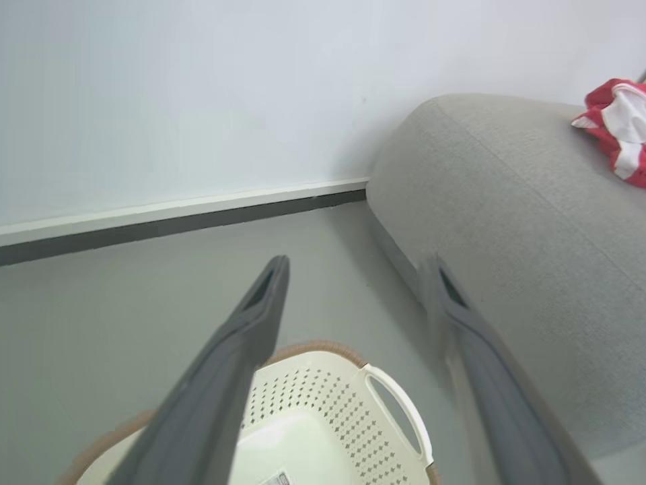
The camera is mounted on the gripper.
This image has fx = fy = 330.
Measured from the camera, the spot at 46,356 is 15.6 inches away.
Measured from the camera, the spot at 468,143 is 16.8 inches away.
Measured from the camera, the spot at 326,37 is 17.1 inches away.
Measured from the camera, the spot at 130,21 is 12.9 inches away.
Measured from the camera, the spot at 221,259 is 21.6 inches away.
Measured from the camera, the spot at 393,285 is 23.7 inches away.
